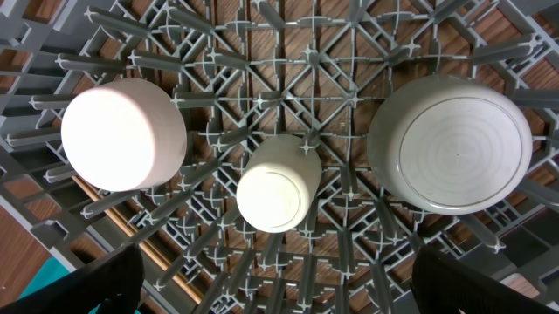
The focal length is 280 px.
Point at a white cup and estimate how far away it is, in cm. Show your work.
Position in the image: (123, 123)
Opposite edges: (65, 153), (182, 120)
Size in the image = √((182 - 65)² + (153 - 120)²) = 122 px
Physical size ≈ 11.2 cm
Distance from the camera = focal length · physical size / size in the image = 280 · 11.2 / 122 = 25.7 cm
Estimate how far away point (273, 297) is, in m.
0.331
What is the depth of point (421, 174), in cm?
21.1
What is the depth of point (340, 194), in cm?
31.2
